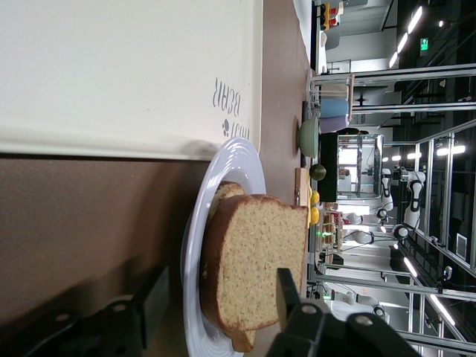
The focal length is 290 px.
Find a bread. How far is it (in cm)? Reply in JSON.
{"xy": [255, 233], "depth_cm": 23.5}
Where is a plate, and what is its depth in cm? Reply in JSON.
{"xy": [235, 163], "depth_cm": 26.9}
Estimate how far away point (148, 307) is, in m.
0.12
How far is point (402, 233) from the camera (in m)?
2.22
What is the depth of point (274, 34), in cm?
55.7
